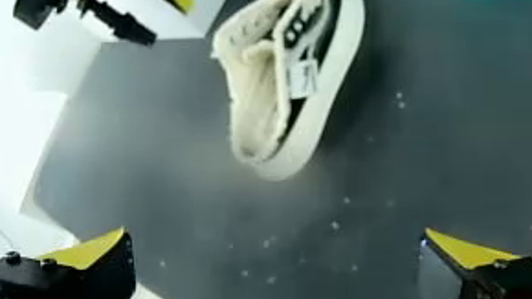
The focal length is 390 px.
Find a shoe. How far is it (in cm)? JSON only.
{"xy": [287, 61], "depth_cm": 35.9}
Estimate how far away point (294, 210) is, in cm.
36.2
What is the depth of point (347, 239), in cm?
31.8
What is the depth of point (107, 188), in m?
0.556
